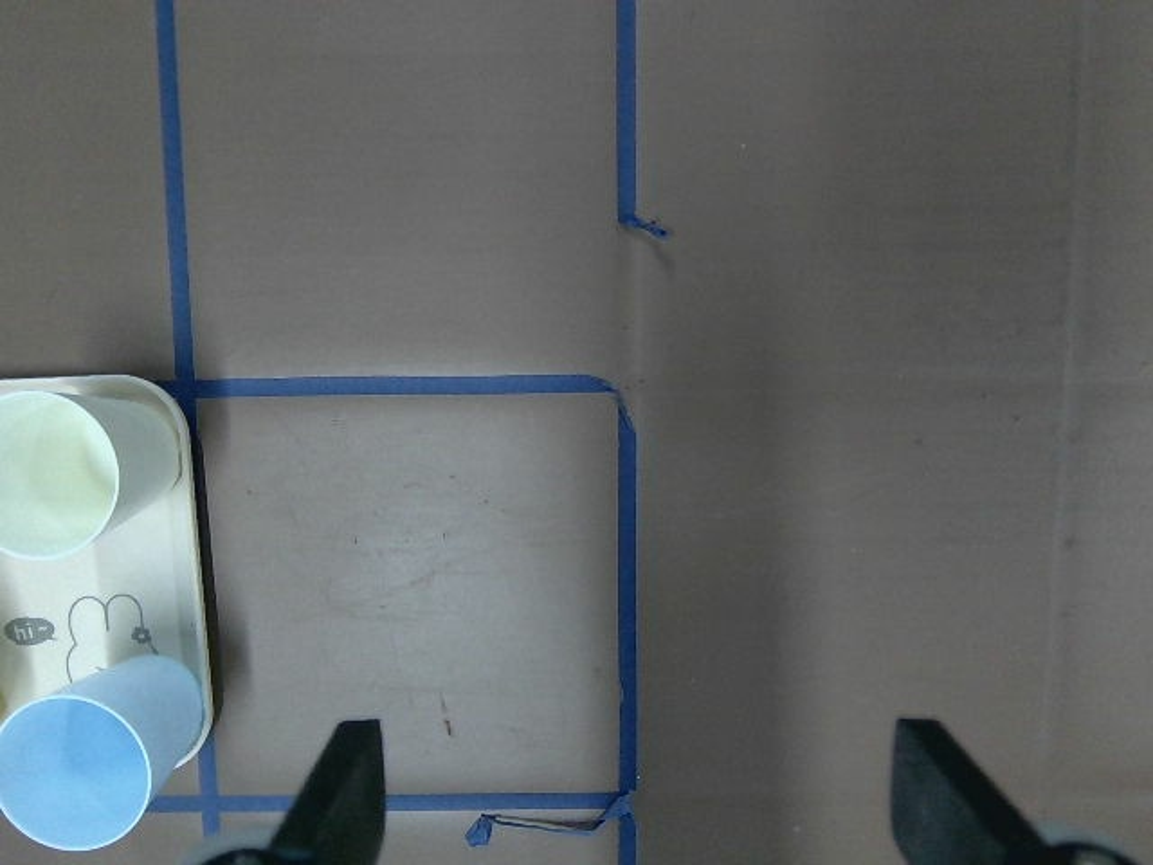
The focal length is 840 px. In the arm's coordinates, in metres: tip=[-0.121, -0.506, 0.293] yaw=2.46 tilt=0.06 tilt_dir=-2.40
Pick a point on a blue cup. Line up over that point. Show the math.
Blue cup: pixel (81, 768)
Going straight down, the gripper lands at: (604, 508)
Gap right in the image ≈ -0.279 m
Gap up in the image ≈ -0.127 m
Image right, in the arm's axes = (cos(yaw), sin(yaw)) = (cos(2.46), sin(2.46)) = (-0.777, 0.630)
Image up, in the arm's axes = (-sin(yaw), cos(yaw)) = (-0.630, -0.777)
Move = gap right × image right + gap up × image up = -0.279 × (-0.777, 0.630) + (-0.127) × (-0.630, -0.777) = (0.297, -0.077) m
Goal = tip + move = (-0.121, -0.506) + (0.297, -0.077) = (0.176, -0.583) m
Distance to move = √(0.297² + (-0.077)²) = 0.307 m
Already lined up (within 0.02 m)? 0.307 ≥ 0.02, so no
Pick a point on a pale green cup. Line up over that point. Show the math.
Pale green cup: pixel (54, 474)
Going straight down, the gripper lands at: (604, 508)
Gap right in the image ≈ -0.302 m
Gap up in the image ≈ 0.026 m
Image right, in the arm's axes = (cos(yaw), sin(yaw)) = (cos(2.46), sin(2.46)) = (-0.777, 0.630)
Image up, in the arm's axes = (-sin(yaw), cos(yaw)) = (-0.630, -0.777)
Move = gap right × image right + gap up × image up = -0.302 × (-0.777, 0.630) + 0.026 × (-0.630, -0.777) = (0.218, -0.210) m
Goal = tip + move = (-0.121, -0.506) + (0.218, -0.210) = (0.097, -0.716) m
Distance to move = √(0.218² + (-0.210)²) = 0.303 m
Already lined up (within 0.02 m)? 0.303 ≥ 0.02, so no
